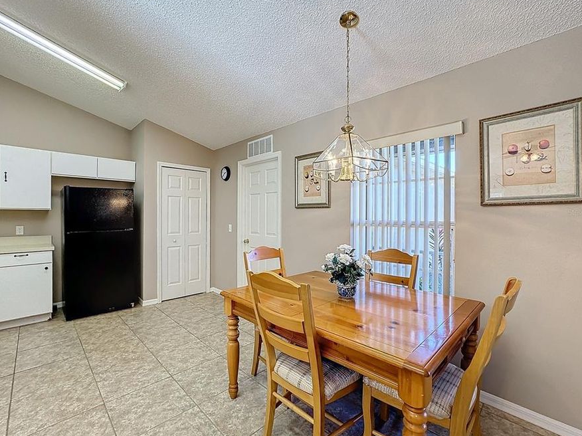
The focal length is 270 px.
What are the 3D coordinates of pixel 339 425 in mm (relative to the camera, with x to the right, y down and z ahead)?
(262, 1119, 1496)

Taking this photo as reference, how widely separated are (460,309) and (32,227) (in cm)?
487

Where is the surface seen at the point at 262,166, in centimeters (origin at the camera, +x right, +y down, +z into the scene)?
(-42, -74, 384)

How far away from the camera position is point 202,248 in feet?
15.1

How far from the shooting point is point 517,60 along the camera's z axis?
183 centimetres

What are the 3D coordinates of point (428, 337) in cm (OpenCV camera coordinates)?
(61, 53, 122)

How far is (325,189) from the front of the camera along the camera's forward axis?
2.99 m

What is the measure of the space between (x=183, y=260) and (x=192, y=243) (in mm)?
295

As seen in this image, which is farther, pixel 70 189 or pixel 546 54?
pixel 70 189

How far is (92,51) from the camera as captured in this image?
2.60 metres

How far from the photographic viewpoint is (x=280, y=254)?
245 cm

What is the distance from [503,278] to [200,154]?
4199 mm

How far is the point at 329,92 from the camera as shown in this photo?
2626 millimetres

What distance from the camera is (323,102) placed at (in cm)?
281

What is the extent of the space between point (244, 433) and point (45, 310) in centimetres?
313

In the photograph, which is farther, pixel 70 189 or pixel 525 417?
pixel 70 189

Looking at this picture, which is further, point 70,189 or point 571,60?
point 70,189

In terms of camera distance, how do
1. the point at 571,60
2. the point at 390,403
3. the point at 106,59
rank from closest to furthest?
the point at 390,403, the point at 571,60, the point at 106,59

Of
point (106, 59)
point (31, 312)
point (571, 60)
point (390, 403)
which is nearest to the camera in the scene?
point (390, 403)

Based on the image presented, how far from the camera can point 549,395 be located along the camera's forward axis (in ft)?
5.82

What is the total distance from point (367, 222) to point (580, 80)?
1.67 m

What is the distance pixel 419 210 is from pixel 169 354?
8.63 ft

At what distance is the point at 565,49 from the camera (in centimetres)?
167
